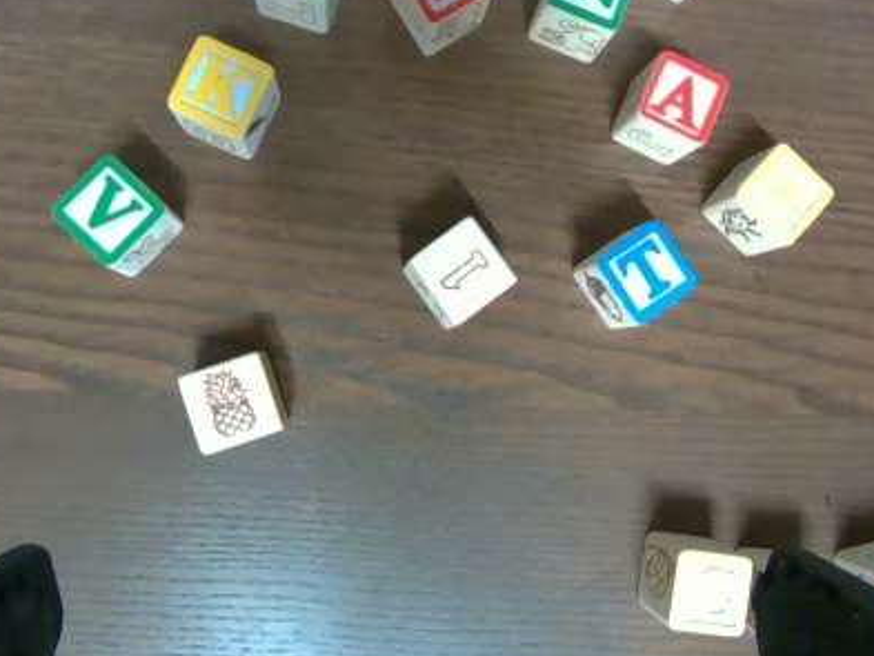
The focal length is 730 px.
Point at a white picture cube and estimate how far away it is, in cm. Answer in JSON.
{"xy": [457, 270], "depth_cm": 26.8}
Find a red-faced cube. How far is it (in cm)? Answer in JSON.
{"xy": [666, 121], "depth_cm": 27.7}
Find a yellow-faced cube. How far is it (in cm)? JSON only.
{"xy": [768, 201], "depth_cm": 27.8}
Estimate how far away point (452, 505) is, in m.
0.294
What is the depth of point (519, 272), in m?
0.300
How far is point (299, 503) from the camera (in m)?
0.289
